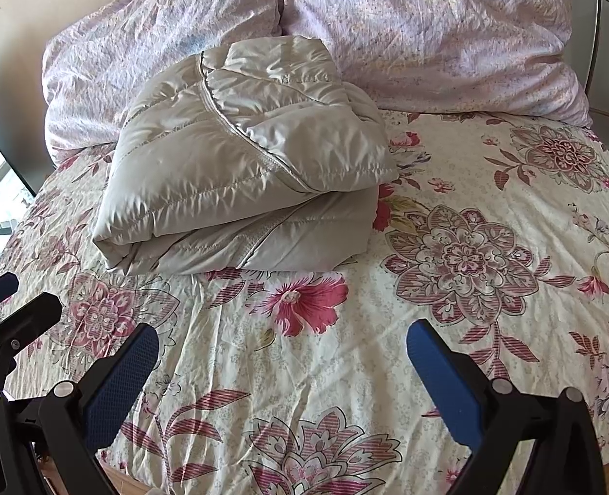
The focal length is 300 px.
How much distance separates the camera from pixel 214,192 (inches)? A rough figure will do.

8 in

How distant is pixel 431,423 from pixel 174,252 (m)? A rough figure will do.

0.26 m

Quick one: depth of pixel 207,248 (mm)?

250 mm

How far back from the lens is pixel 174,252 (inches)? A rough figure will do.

10 in

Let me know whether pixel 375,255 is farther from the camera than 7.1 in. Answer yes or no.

Yes

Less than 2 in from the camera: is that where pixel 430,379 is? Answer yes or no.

No

